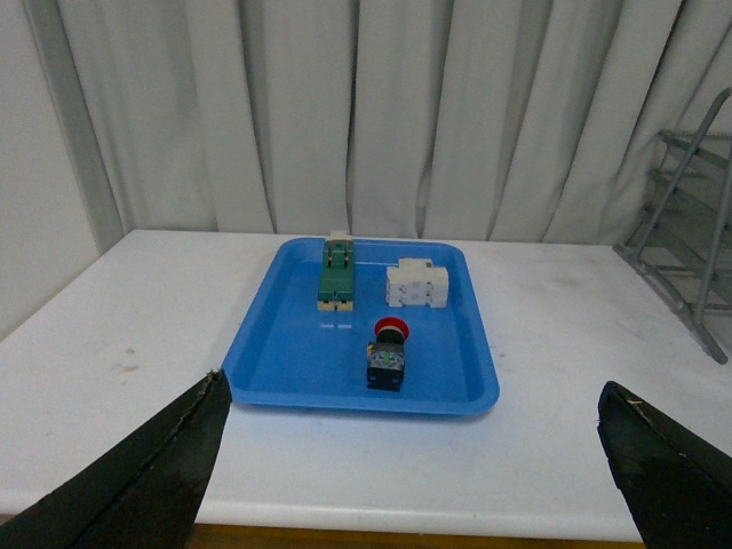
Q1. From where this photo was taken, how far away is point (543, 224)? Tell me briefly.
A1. 71.9 centimeters from the camera.

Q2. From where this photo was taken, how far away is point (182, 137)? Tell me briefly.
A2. 65.1 centimeters from the camera.

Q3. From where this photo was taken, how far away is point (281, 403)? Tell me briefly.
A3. 40.9 centimeters from the camera.

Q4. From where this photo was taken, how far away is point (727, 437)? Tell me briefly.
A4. 41.7 centimeters from the camera.

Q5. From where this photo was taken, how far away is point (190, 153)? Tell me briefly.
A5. 66.6 centimeters from the camera.

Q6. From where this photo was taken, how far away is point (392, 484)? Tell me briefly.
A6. 36.7 centimeters from the camera.

